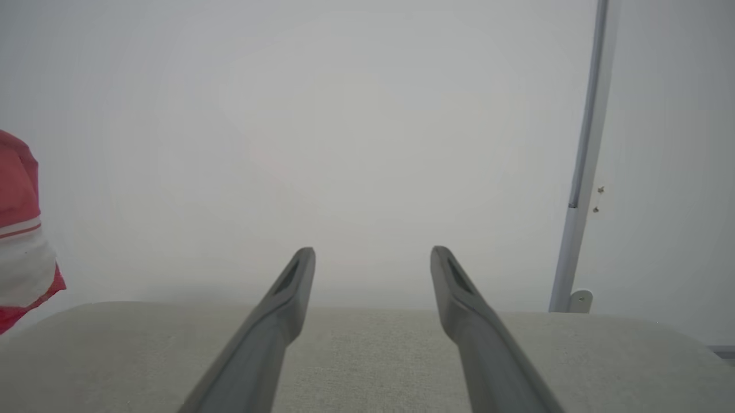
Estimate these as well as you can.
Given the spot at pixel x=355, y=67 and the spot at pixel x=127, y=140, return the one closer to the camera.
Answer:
The spot at pixel x=355, y=67.
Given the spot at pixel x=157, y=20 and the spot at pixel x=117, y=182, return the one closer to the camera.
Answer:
The spot at pixel x=157, y=20.
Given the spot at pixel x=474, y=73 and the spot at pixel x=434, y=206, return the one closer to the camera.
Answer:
The spot at pixel x=474, y=73.
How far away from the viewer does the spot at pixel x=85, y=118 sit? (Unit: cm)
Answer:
Somewhere near 54.2 cm.
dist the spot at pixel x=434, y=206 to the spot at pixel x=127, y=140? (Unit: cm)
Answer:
Best guess: 60.4 cm.
